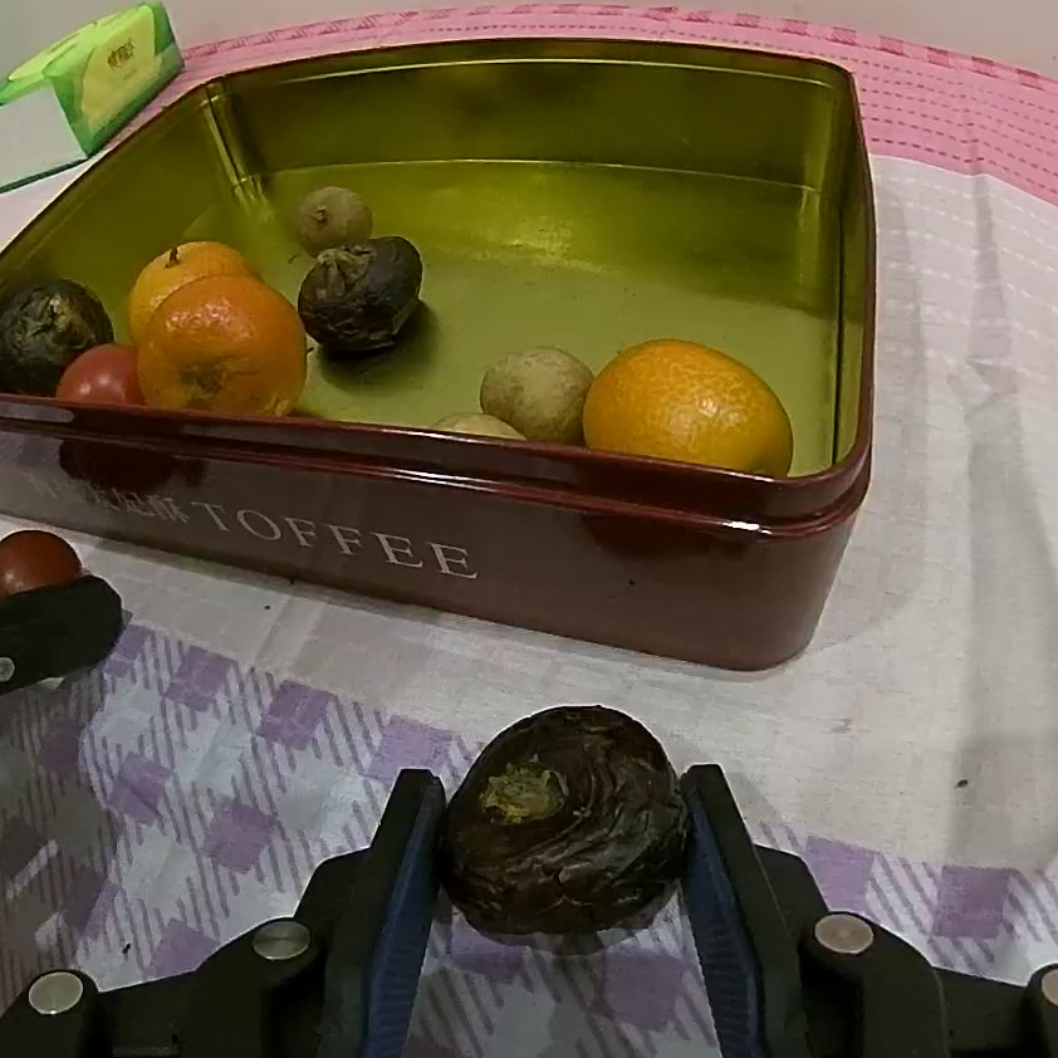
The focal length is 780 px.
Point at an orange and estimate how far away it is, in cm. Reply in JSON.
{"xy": [676, 400], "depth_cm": 13.2}
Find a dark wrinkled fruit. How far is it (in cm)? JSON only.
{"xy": [564, 831], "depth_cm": 10.2}
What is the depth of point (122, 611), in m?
0.160
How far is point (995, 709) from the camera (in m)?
0.128
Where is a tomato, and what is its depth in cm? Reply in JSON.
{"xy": [104, 372], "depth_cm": 16.7}
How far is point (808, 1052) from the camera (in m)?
0.064
